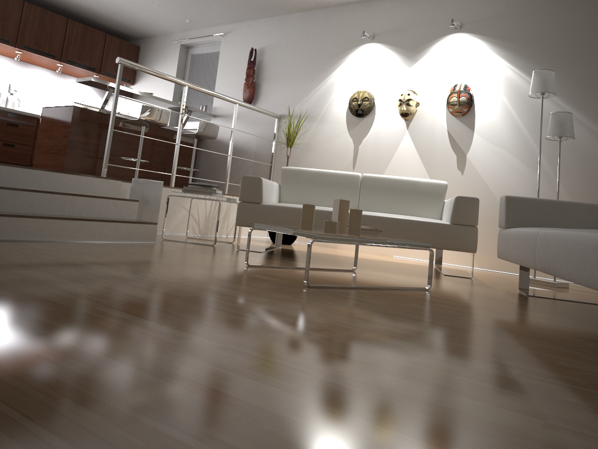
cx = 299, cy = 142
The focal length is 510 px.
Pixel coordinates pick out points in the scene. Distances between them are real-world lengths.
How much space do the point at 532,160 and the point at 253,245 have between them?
8.55ft

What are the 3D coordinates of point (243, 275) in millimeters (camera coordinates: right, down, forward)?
(-275, 661, 2544)

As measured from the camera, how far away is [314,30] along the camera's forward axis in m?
6.21

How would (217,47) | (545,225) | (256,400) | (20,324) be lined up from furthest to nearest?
1. (217,47)
2. (545,225)
3. (20,324)
4. (256,400)

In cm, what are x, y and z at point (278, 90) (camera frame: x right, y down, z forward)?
(-26, -64, 637)

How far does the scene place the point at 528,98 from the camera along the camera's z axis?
467cm

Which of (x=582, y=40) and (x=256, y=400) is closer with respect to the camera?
(x=256, y=400)

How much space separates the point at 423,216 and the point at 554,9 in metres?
2.28

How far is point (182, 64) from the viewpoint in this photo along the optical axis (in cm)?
764

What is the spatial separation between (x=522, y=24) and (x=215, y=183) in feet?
13.3

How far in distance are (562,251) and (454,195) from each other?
115 inches

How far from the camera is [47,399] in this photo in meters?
0.82

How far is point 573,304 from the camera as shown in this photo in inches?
110

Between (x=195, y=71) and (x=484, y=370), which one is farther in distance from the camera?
(x=195, y=71)

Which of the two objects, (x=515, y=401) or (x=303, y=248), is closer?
(x=515, y=401)

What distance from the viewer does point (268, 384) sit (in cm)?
100

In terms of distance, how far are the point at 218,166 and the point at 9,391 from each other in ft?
19.5

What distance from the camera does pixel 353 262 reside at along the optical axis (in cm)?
400

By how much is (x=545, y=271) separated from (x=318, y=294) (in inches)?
39.3

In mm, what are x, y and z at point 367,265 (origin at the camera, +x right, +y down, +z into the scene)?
(514, 921, 3830)

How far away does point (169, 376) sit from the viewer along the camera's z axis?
3.24 feet

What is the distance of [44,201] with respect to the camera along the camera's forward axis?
3.37 m

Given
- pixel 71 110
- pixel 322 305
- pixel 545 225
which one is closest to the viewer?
pixel 322 305
